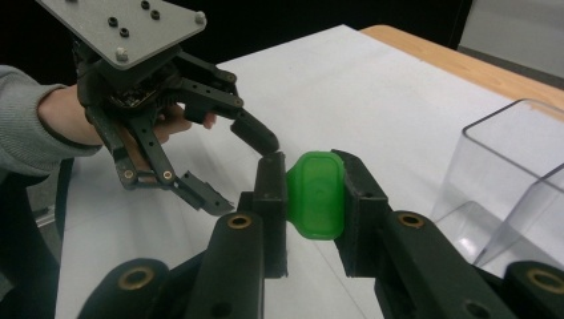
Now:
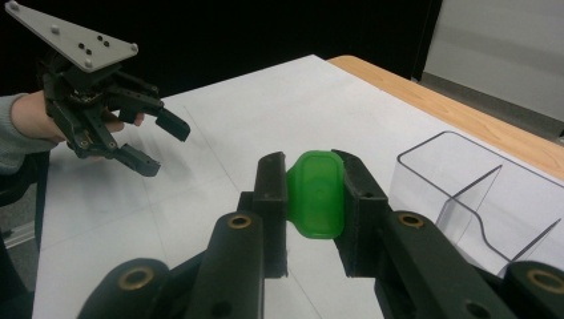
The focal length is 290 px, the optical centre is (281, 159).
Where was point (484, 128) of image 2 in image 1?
[547, 101]
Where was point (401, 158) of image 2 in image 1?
[467, 132]
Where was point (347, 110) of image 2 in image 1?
[384, 84]
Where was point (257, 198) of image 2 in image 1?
on the gripper
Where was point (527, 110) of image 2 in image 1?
out of view
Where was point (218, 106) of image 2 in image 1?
[243, 82]
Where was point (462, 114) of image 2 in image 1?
[518, 86]
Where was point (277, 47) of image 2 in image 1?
[301, 21]
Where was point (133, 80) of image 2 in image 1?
moved
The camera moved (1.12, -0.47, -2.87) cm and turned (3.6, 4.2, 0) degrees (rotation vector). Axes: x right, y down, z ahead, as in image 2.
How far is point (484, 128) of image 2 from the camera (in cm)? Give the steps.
Same point in image 1: (547, 101)
Lens distortion: small
Corrected for the turn = (547, 101) rotated by (-3.6, -4.2, 0) degrees = (508, 123)
Shift in x = 508 - 484 = 24 px
Pixels from centre = 508 - 281 = 227 px
Depth = (focal length · move right - pixels from centre · move ahead) / shift = (290 · 1.12 - 227 · (-2.87)) / 24 = (324.8 - (-651.49)) / 24 = 976.29 / 24 = 40.7 cm
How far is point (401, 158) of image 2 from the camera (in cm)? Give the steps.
Same point in image 1: (467, 132)
Lens distortion: small
Corrected for the turn = (467, 132) rotated by (-3.6, -4.2, 0) degrees = (438, 151)
Shift in x = 438 - 401 = 37 px
Pixels from centre = 438 - 281 = 157 px
Depth = (focal length · move right - pixels from centre · move ahead) / shift = (290 · 1.12 - 157 · (-2.87)) / 37 = (324.8 - (-450.59)) / 37 = 775.39 / 37 = 21.0 cm
